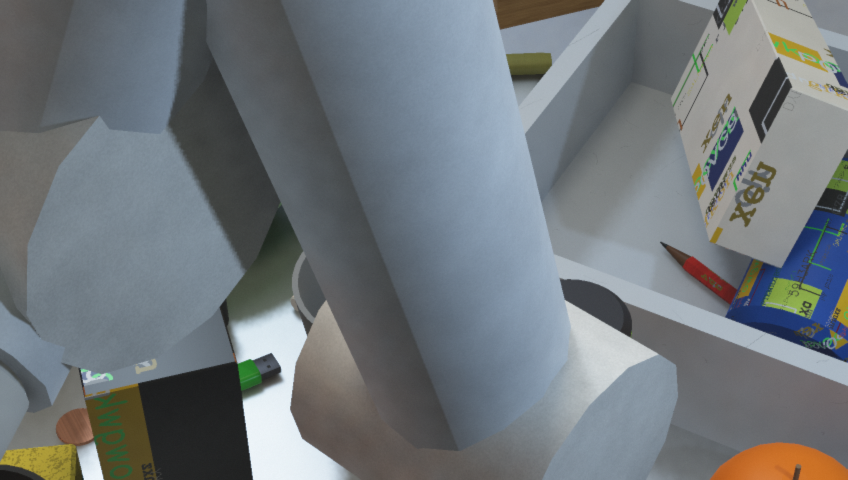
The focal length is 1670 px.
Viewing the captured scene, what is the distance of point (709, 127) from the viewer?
89.6cm

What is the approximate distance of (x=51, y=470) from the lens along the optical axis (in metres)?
0.815

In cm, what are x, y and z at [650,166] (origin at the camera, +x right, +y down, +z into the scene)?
(13.6, -4.4, 100.9)

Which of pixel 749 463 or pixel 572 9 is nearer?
pixel 749 463

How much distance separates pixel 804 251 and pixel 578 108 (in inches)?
7.99

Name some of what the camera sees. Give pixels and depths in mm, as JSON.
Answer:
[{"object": "coin", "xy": [75, 428], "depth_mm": 869}]

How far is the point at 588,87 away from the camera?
3.260ft

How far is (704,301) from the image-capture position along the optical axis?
3.042 ft

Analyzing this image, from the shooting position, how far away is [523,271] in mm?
512

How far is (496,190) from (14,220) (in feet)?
0.440

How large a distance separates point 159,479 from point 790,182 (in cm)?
33.3

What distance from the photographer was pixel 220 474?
72.6cm

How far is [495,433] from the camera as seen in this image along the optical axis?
0.566 metres

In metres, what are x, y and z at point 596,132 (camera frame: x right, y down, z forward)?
(0.106, -0.066, 1.033)

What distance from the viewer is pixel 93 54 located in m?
0.399

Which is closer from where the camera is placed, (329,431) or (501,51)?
(501,51)

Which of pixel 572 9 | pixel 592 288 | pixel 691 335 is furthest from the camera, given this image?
pixel 572 9

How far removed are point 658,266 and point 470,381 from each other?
1.409ft
